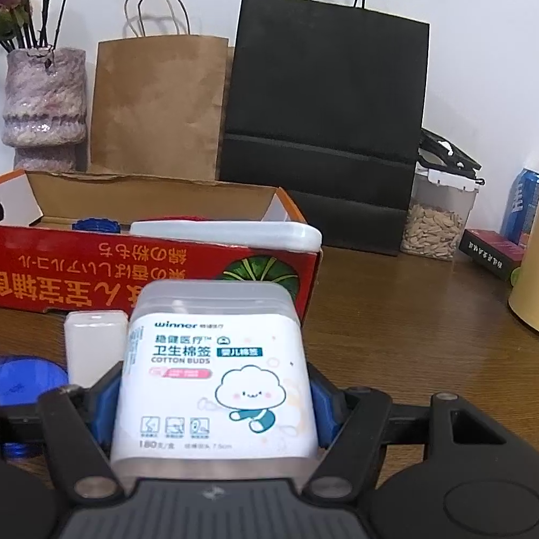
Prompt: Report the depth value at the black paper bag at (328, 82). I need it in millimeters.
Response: The black paper bag at (328, 82) sits about 446 mm away.

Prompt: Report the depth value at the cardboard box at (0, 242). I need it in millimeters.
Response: The cardboard box at (0, 242) sits about 259 mm away.

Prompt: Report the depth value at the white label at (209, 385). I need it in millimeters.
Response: The white label at (209, 385) sits about 106 mm away.

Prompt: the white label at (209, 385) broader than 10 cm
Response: Nope.

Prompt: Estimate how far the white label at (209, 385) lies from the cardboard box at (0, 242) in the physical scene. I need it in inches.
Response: Best guess: 8.8 in.

